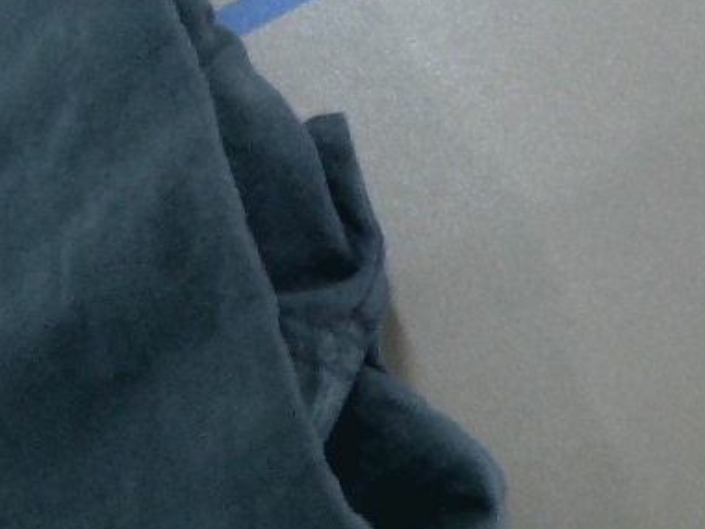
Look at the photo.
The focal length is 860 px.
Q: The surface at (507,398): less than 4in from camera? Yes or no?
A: no
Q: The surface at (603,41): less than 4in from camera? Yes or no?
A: no
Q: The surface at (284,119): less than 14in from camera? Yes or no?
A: yes
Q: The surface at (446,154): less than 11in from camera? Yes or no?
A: yes
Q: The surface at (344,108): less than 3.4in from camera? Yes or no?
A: no
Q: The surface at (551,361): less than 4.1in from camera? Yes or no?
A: no
